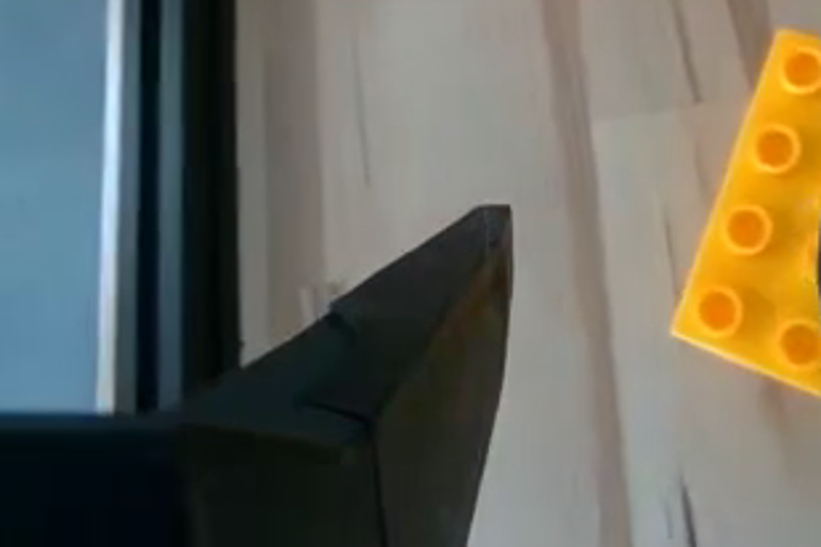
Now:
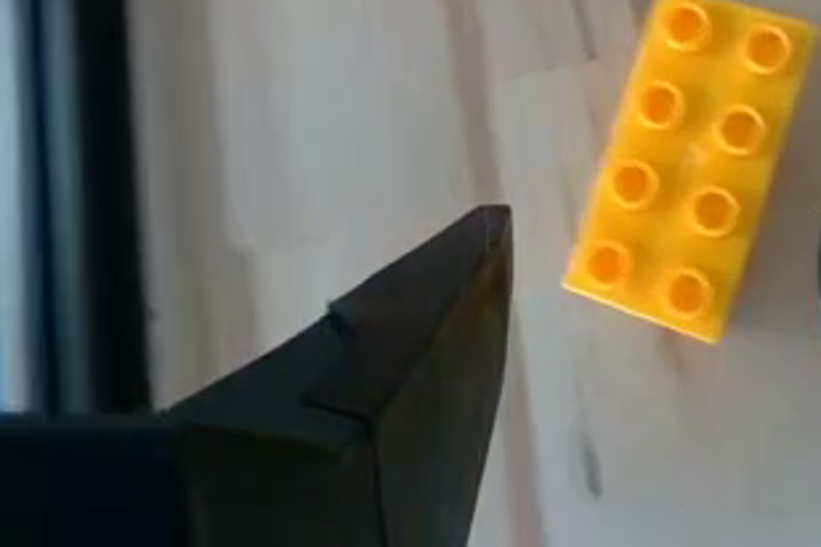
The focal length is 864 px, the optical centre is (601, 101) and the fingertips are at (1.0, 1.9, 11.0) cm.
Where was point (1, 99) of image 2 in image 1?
[109, 132]
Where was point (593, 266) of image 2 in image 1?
[704, 313]
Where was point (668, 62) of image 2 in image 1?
[784, 106]
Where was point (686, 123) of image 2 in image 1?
[803, 168]
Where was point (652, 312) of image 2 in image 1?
[764, 362]
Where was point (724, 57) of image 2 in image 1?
out of view
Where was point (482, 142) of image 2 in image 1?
[582, 182]
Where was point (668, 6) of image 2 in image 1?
[785, 50]
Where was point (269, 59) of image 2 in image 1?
[371, 97]
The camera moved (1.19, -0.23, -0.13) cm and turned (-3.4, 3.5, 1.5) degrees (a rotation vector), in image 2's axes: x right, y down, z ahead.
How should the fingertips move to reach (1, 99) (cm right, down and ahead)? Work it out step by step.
Match in image 1: (109, 132)
Lens distortion: small, but there's too little parallax to triangulate reliably
Estimated depth ≈ 22.6 cm
Right of the camera ≈ -15.9 cm
Down from the camera ≈ 0.0 cm
Offset = (right, down, depth) - fingertips = (-15.9, 0.0, 22.6) - (1.0, 1.9, 11.0) = (-16.9, -1.9, 11.6) cm
If I closed now, would that point be between the fingertips? no
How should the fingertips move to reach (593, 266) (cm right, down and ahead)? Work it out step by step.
Match in image 1: (704, 313)
Lens distortion: small
Corrected for the turn = (704, 313) rotated by (3.4, -3.5, -1.5) degrees = (655, 256)
Parallax in x = 655 - 593 = 62 px
Pixels from centre = 655 - 601 = 54 px
Depth = (focal length × move right - pixels from centre × move ahead) / parallax = (864 × 1.19 - 54 × (-0.13)) / 62 = (1028.16 - (-7.02)) / 62 = 1035.18 / 62 = 16.7 cm
Right of the camera = (x - centre x) × depth / focal length = (593 - 601) × 16.7 / 864 = -0.2 cm
Down from the camera = (y - centre y) × depth / focal length = (266 - 101) × 16.7 / 864 = 3.2 cm
Offset = (right, down, depth) - fingertips = (-0.2, 3.2, 16.7) - (1.0, 1.9, 11.0) = (-1.2, 1.3, 5.7) cm
If I closed now, would that point be between the fingertips? no
